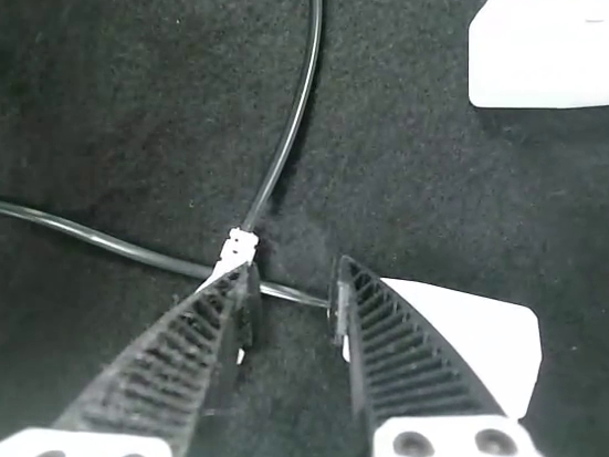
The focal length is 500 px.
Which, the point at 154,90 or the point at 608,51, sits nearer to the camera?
the point at 608,51

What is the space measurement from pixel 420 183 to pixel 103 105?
0.354 feet

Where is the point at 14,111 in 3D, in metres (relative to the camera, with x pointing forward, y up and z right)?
(0.169, 0.040, -0.098)

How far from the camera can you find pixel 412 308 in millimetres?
111

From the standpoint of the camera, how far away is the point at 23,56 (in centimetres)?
16.9

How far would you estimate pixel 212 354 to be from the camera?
0.10 metres

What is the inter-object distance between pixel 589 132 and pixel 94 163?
0.16m

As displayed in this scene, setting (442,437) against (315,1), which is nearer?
(442,437)

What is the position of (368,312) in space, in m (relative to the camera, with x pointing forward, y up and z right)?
(0.114, -0.019, 0.015)

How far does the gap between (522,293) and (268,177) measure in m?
0.09

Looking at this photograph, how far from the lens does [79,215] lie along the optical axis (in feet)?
0.55

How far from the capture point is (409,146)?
0.16 meters

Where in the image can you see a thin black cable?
(70, 228)

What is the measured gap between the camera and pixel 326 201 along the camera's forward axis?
0.16m

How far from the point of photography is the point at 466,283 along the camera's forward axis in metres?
0.16

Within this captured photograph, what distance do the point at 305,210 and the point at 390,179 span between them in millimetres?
29

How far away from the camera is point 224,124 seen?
164mm

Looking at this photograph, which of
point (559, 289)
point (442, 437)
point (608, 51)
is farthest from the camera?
point (559, 289)
